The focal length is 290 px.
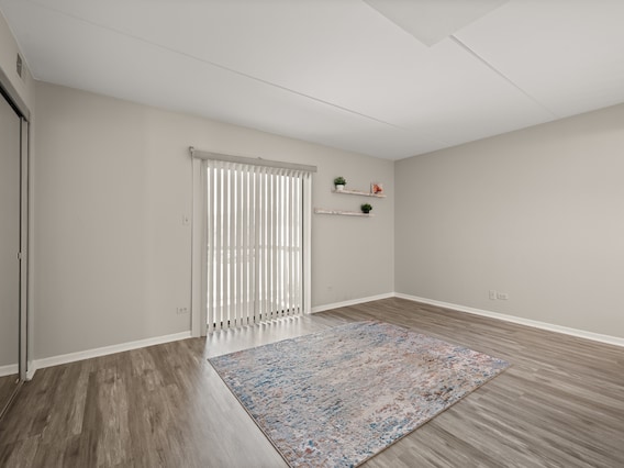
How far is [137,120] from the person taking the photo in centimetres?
329

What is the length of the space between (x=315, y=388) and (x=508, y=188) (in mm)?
4057

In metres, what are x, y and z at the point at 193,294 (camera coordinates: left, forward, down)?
(1.47, 3.61, 0.76)

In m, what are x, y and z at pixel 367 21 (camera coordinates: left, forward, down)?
(-0.39, 2.06, -1.49)

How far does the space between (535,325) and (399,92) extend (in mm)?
3682

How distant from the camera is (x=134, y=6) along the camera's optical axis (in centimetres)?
189

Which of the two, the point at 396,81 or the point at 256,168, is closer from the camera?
the point at 396,81

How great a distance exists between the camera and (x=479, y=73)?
9.01 ft

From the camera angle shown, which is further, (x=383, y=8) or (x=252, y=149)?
(x=252, y=149)

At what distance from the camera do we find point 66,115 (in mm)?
2897

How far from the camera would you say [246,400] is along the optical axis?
223 centimetres

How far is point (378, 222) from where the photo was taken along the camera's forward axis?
5.84m

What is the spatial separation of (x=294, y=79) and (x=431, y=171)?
3.53m

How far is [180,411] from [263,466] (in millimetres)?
829

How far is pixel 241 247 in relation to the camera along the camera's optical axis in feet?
13.1

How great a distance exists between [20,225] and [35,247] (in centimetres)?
50

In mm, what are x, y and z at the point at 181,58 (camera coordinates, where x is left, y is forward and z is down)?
(1121, 2488, -1503)

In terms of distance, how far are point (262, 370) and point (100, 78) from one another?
3.17 metres

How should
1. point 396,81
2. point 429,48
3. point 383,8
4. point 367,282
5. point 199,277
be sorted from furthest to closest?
1. point 367,282
2. point 199,277
3. point 396,81
4. point 429,48
5. point 383,8

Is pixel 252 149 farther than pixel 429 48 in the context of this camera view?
Yes

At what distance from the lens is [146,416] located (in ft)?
6.64

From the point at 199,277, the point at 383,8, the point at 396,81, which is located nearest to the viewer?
the point at 383,8

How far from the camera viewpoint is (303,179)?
475 cm
